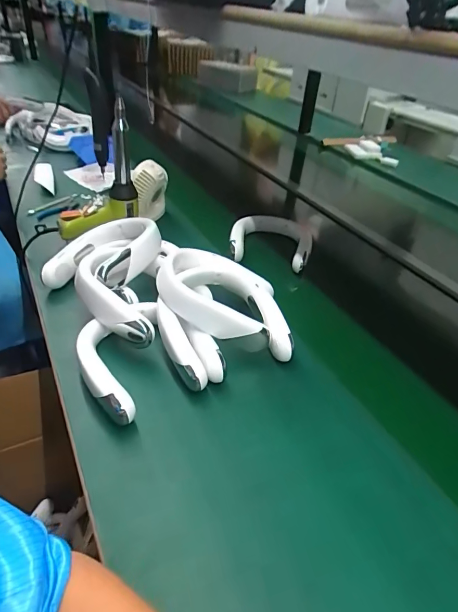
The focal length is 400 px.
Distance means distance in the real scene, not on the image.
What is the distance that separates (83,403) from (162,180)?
0.58 metres

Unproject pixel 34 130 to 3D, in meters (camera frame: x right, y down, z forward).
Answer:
(-0.635, -0.571, 1.290)

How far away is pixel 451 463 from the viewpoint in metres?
0.58

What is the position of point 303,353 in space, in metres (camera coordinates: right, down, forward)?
(0.123, 0.077, 0.650)

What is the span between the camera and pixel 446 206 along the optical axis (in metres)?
1.53

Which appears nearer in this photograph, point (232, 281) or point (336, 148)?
point (232, 281)

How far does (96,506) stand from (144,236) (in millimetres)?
461

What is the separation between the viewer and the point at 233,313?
600 millimetres

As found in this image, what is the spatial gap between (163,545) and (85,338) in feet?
0.97

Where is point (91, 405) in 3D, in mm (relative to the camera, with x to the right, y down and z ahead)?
(-198, 143, 572)

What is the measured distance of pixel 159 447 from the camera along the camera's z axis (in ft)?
1.70

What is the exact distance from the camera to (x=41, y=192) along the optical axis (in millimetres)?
1035

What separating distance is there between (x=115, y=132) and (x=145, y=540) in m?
0.70

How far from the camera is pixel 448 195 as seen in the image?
1704mm

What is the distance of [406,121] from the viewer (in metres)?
2.02

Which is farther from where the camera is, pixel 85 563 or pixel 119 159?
pixel 119 159

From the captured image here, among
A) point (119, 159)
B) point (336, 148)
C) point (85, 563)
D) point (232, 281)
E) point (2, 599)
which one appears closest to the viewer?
point (2, 599)

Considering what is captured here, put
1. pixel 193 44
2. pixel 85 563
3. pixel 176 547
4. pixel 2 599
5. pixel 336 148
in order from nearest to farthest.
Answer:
1. pixel 2 599
2. pixel 85 563
3. pixel 176 547
4. pixel 336 148
5. pixel 193 44

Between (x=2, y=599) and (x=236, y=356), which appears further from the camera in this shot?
(x=236, y=356)

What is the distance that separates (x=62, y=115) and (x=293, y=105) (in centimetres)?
174.4

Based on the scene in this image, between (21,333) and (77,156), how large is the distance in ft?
1.86

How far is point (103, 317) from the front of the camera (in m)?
0.62

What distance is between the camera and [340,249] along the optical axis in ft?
5.88
